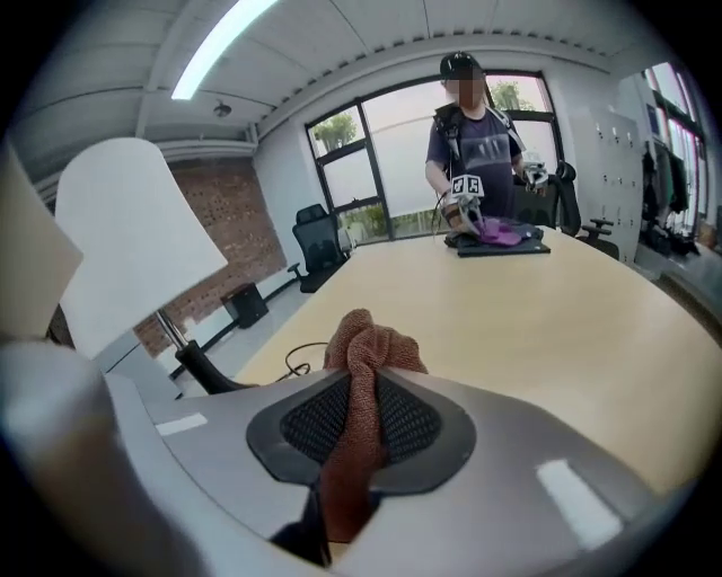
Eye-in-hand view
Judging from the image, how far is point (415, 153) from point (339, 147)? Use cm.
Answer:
115.6 centimeters
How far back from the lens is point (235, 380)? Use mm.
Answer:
255 millimeters
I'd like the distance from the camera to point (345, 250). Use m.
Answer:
1.633 meters
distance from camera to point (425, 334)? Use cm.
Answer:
26.3 centimeters
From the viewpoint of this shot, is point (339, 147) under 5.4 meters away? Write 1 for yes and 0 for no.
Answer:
1
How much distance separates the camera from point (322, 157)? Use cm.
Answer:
227.8 centimeters
